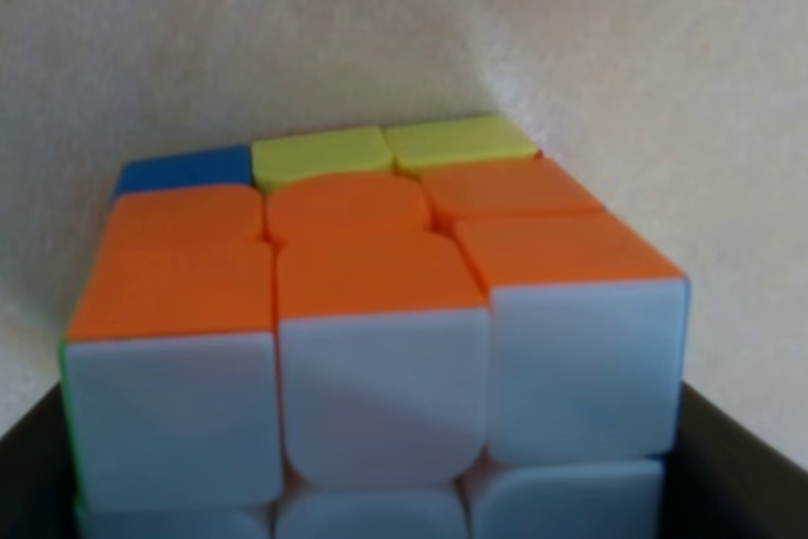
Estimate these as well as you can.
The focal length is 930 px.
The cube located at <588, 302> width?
Roughly 0.016 m.
